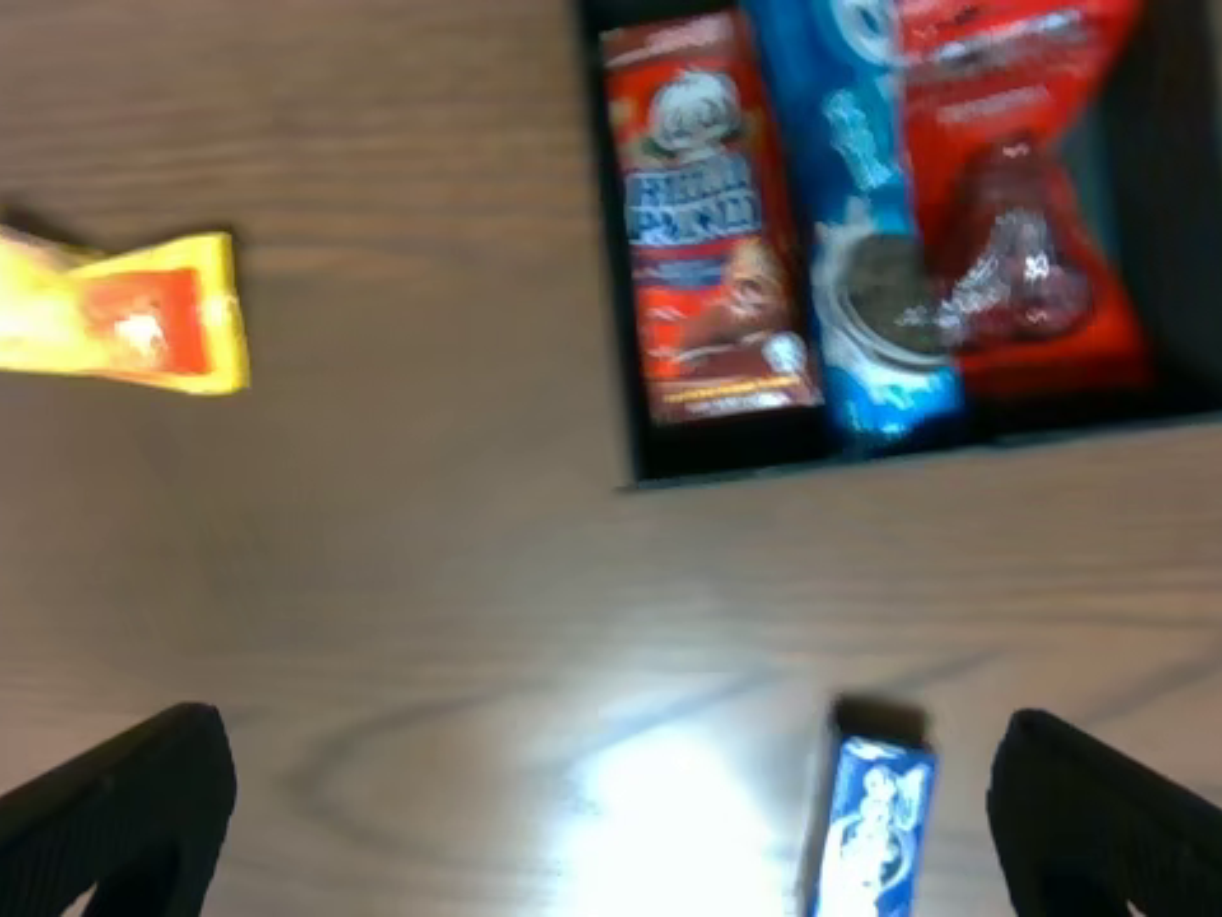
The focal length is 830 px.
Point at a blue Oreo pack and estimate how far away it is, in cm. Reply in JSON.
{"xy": [866, 874], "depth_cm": 30.6}
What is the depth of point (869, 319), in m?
0.26
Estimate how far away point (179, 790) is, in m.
0.09
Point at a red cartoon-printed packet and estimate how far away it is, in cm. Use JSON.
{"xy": [1009, 59], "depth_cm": 28.0}
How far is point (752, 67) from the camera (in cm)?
27.6
